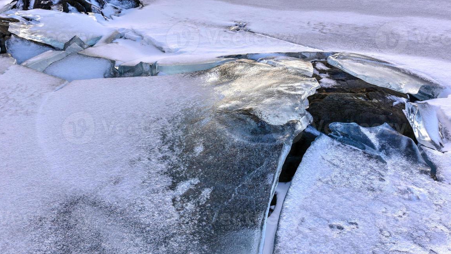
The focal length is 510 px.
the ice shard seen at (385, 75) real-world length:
0.9m
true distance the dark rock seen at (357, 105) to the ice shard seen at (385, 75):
0.6m
